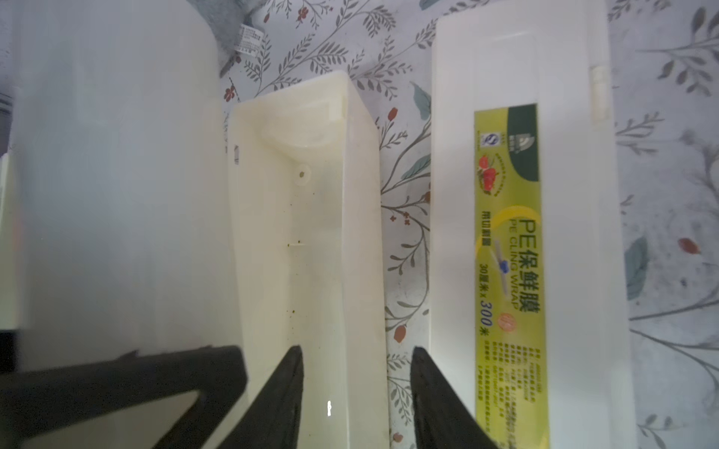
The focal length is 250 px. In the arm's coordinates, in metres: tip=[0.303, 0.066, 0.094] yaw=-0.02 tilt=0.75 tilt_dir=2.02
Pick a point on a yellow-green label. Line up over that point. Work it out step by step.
Yellow-green label: at (513, 415)
Going straight down, the gripper lands at: (405, 323)
Offset right in the picture ≈ 0.056 m
Offset up in the picture ≈ -0.030 m
Picture right, in the arm's axes = (cos(yaw), sin(yaw)) = (cos(-0.02), sin(-0.02)) = (1.000, -0.020)
Picture up, in the arm's axes = (-sin(yaw), cos(yaw)) = (0.020, 1.000)
Move = offset right · picture right + offset up · picture up = 0.056 · (1.000, -0.020) + (-0.030) · (0.020, 1.000) = (0.055, -0.031) m
Goal = tip + move = (0.303, 0.066) + (0.055, -0.031) = (0.358, 0.035) m
Distance to move = √(0.055² + (-0.031)²) = 0.063 m
Lined up before the move (within 0.02 m)? 0.063 ≥ 0.02, so no
